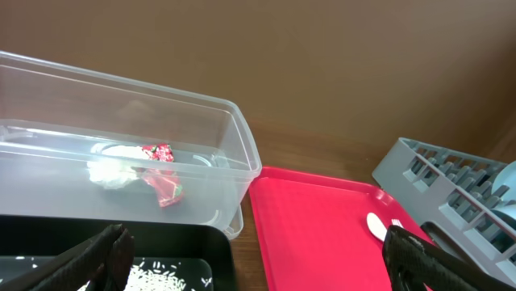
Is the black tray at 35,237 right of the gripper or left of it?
Left, I think.
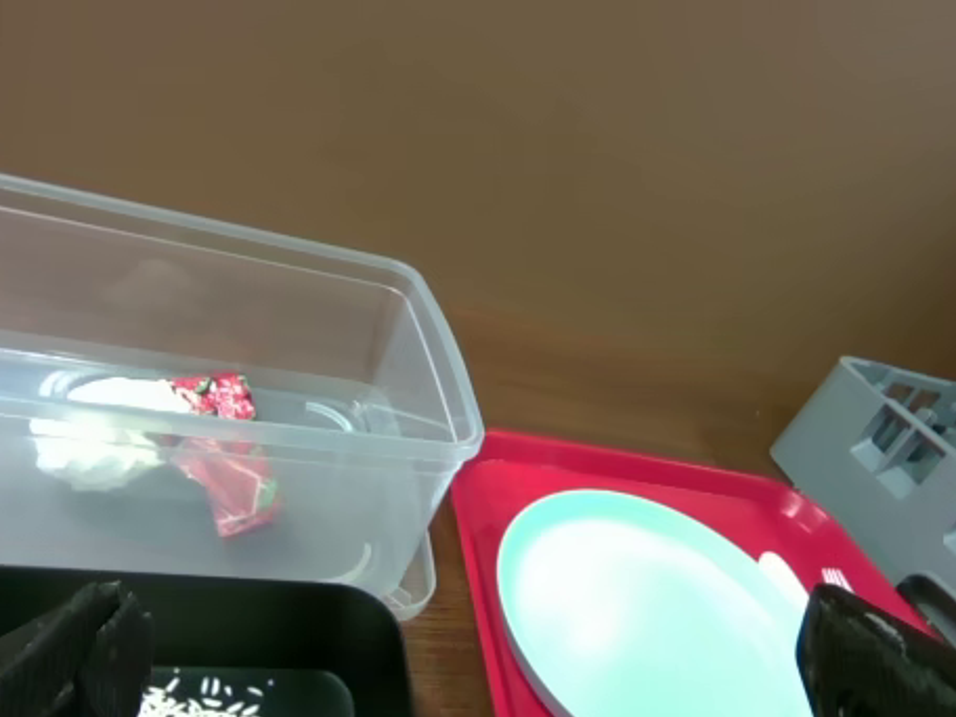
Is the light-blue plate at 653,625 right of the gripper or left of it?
Right, I think.
